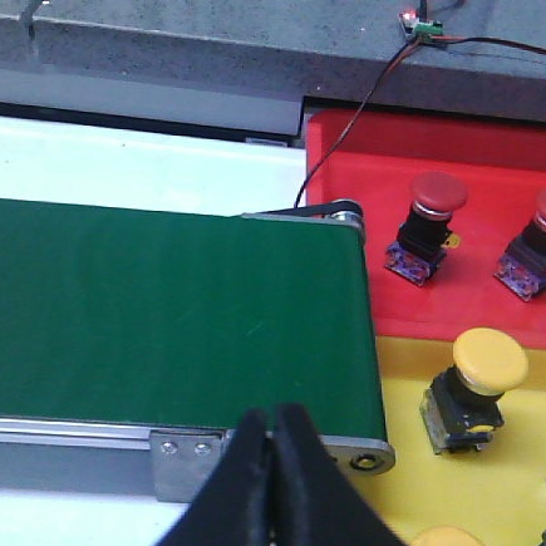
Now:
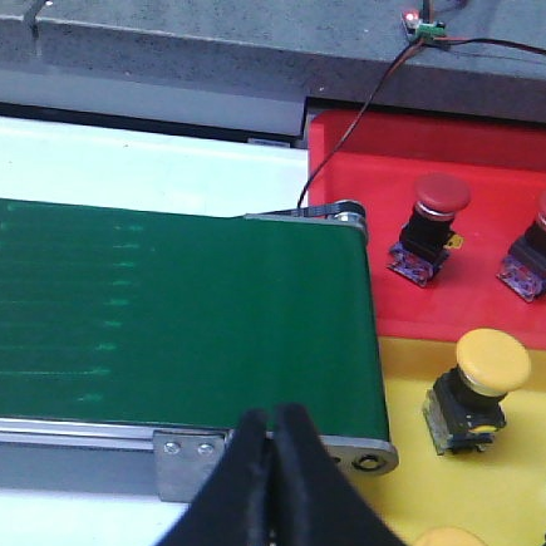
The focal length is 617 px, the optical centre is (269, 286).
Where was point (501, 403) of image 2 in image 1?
[498, 402]
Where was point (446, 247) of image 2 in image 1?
[443, 247]
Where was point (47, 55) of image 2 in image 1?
[43, 55]
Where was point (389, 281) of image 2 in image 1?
[387, 281]
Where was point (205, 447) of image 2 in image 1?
[202, 447]
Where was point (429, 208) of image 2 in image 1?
[427, 208]
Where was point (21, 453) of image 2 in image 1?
[17, 453]
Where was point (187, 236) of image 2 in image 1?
[184, 235]
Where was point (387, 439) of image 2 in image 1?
[384, 439]
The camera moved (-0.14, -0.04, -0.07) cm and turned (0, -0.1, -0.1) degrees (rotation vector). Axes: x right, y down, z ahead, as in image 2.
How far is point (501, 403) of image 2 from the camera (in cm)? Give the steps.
Same point in image 1: (498, 402)
Lens distortion: small
Corrected for the turn = (498, 402) rotated by (0, 0.1, 0.1) degrees = (499, 402)
Parallax in x = 499 - 501 = -2 px, too small to triangulate
Estimated depth ≈ 38.8 cm
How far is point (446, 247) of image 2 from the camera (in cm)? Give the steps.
Same point in image 1: (443, 247)
Lens distortion: small
Corrected for the turn = (443, 247) rotated by (0, 0.1, 0.1) degrees = (444, 247)
Parallax in x = 444 - 446 = -2 px, too small to triangulate
Estimated depth ≈ 43.6 cm
